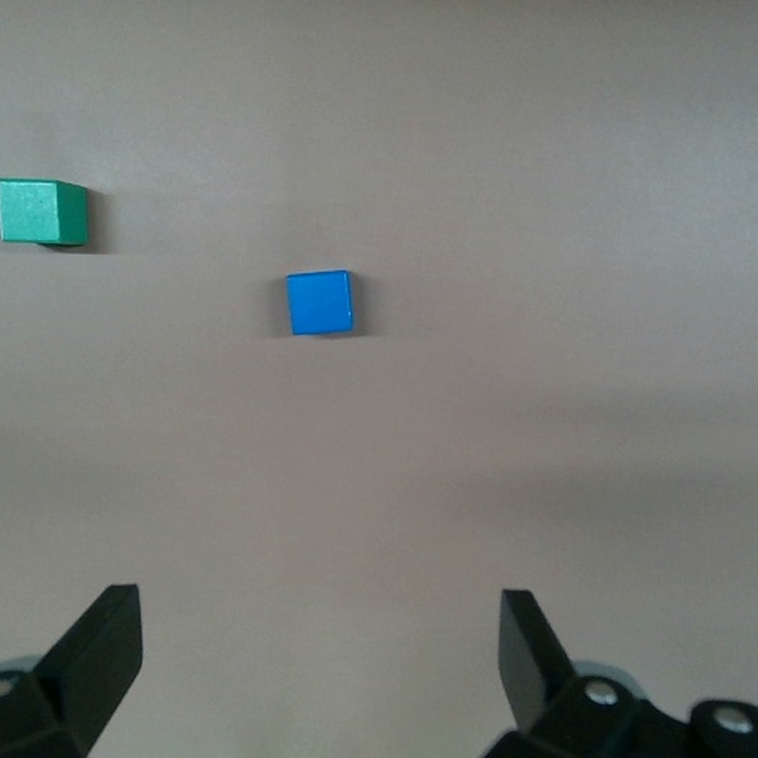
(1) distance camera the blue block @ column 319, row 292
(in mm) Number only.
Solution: 503
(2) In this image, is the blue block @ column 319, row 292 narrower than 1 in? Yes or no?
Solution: no
